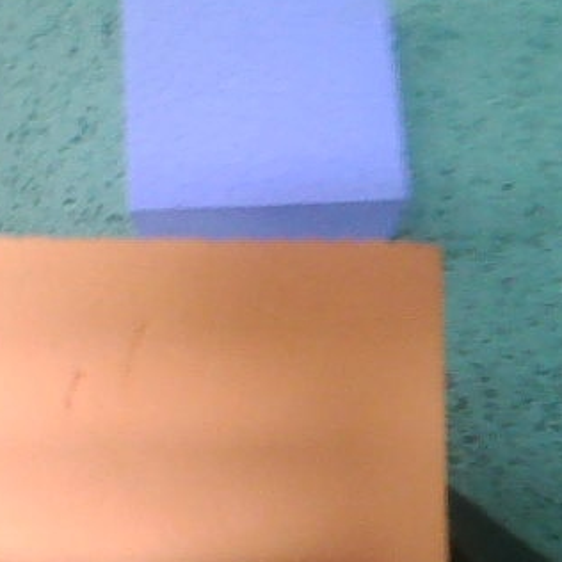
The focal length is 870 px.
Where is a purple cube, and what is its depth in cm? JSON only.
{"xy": [267, 127], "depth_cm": 19.2}
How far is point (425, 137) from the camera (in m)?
0.254
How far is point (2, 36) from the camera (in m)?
0.273
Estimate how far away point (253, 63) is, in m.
0.196
